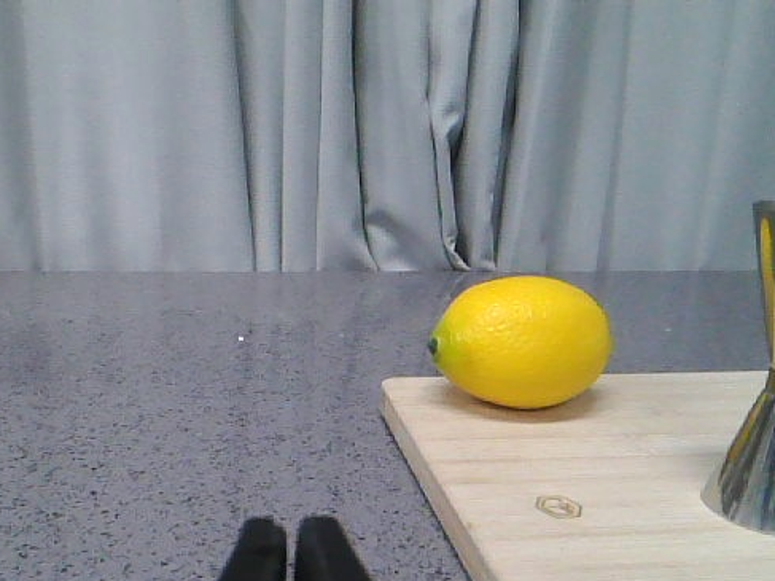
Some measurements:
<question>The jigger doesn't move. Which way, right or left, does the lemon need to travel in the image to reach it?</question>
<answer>right</answer>
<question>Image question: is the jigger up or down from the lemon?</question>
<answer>down</answer>
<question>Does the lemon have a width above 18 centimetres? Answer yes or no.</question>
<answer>No.</answer>
